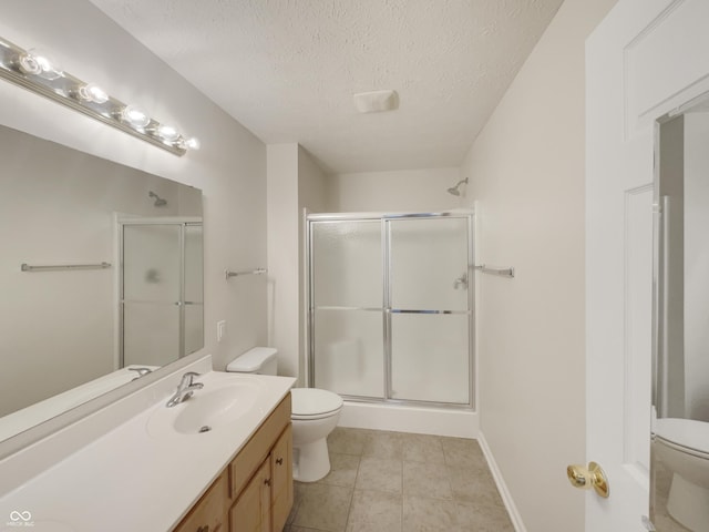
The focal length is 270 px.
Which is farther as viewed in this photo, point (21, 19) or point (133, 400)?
point (133, 400)

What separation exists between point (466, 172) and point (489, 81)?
1160 mm

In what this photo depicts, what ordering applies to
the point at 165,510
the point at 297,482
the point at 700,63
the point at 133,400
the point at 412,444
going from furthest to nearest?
the point at 412,444 > the point at 297,482 > the point at 133,400 > the point at 165,510 > the point at 700,63

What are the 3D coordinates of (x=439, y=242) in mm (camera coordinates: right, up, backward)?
(742, 208, -2375)

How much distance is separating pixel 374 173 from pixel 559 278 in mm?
2431

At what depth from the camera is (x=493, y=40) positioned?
1.19 m

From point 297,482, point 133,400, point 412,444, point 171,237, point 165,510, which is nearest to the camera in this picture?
point 165,510

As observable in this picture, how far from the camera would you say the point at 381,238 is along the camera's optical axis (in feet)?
8.01

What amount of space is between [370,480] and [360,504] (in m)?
0.19

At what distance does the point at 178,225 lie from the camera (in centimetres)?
139

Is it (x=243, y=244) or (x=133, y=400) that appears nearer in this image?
(x=133, y=400)

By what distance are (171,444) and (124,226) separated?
860 mm

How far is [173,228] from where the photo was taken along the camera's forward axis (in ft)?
4.48

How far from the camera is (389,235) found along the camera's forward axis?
7.95 feet

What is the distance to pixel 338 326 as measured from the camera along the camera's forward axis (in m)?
2.54

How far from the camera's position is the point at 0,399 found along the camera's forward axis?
0.78 metres

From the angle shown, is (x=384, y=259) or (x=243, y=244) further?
(x=384, y=259)

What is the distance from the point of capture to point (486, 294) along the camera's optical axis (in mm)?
2025

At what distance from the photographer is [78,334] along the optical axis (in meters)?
0.98

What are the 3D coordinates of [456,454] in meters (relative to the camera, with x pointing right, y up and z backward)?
(0.76, -1.39, -2.00)

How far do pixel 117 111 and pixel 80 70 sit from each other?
0.15 m

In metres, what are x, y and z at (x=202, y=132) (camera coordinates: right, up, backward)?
(-0.89, 0.78, -1.58)

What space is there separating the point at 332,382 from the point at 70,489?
6.28 feet
